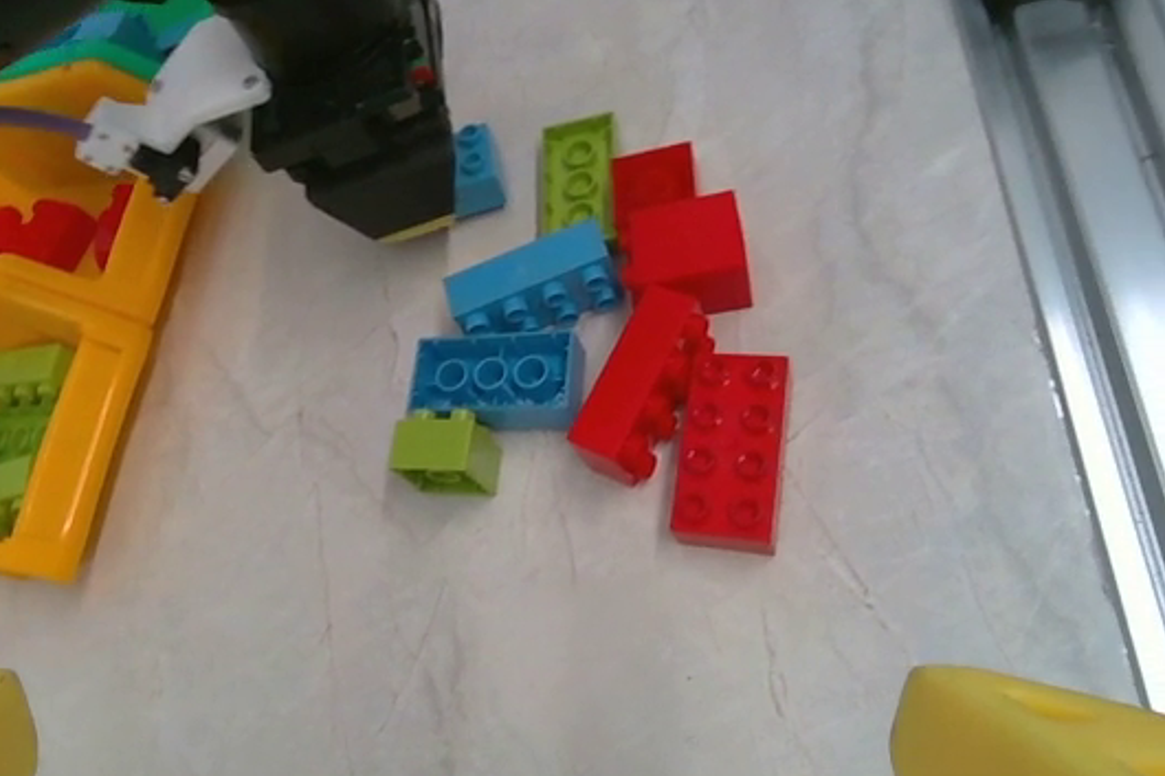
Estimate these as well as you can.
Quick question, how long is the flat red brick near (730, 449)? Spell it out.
six centimetres

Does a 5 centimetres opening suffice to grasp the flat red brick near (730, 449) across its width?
yep

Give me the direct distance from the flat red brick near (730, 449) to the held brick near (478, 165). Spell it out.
sixteen centimetres

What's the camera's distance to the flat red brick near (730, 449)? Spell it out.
twenty-eight centimetres

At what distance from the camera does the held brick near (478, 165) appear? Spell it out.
thirty-seven centimetres

